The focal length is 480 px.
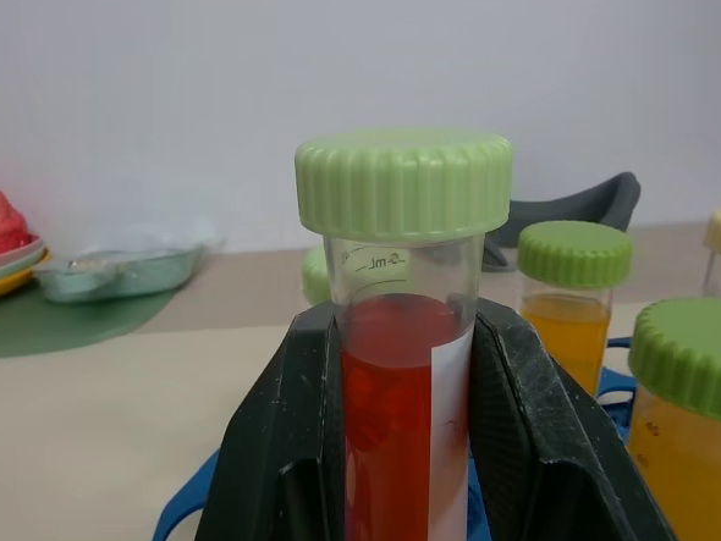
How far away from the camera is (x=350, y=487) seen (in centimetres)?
9.0

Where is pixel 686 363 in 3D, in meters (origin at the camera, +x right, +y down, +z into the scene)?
(0.062, 0.018, 0.092)

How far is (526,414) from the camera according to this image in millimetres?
61

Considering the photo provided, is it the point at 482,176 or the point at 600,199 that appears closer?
the point at 482,176

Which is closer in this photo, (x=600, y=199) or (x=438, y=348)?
(x=438, y=348)

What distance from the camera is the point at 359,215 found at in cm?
6.7

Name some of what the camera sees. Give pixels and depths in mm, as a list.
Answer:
- red test tube (400, 436): 81 mm

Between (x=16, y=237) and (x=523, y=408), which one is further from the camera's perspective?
(x=16, y=237)

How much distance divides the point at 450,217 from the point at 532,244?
9.6cm

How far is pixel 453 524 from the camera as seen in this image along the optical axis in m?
0.093

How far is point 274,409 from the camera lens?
0.211ft

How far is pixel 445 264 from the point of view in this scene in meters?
0.073

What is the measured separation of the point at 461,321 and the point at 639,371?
52 millimetres

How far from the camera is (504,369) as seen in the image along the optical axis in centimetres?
7.0

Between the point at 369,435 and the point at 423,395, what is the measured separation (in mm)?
13

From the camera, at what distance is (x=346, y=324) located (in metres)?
0.082

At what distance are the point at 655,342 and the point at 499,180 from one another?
0.188 feet

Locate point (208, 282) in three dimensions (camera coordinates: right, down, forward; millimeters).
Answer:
(-150, 12, 478)
